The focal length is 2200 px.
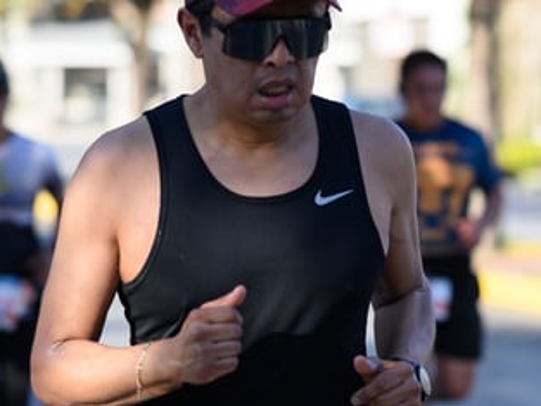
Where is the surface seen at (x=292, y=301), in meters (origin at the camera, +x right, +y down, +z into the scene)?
(0.04, 0.16, 3.60)

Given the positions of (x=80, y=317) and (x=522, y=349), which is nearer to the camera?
(x=80, y=317)

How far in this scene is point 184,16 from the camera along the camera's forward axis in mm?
3740

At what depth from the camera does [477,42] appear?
2227 centimetres

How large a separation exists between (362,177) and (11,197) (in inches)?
190

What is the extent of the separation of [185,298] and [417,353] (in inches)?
18.9

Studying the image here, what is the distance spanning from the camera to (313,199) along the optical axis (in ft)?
12.0

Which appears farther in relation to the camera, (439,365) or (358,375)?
(439,365)

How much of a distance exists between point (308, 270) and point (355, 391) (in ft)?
0.77

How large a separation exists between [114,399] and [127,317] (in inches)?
10.0

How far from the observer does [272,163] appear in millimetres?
3676

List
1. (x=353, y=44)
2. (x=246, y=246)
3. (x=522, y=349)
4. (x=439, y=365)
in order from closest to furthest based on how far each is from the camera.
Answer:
1. (x=246, y=246)
2. (x=439, y=365)
3. (x=522, y=349)
4. (x=353, y=44)

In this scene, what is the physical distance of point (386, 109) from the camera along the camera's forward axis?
3808cm

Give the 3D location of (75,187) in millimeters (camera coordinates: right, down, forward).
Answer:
(-332, -26, 3734)

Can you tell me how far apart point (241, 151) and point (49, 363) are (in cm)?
49

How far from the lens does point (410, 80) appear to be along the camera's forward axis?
28.9 ft

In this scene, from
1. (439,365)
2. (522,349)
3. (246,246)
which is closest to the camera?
(246,246)

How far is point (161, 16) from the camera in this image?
52.4 m

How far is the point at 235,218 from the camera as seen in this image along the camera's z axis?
3605 millimetres

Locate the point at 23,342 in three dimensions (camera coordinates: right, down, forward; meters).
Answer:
(-0.94, 0.53, 8.37)

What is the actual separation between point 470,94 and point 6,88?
47.2 feet

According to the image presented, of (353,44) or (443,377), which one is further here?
(353,44)

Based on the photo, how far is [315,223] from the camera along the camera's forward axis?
3.63 meters
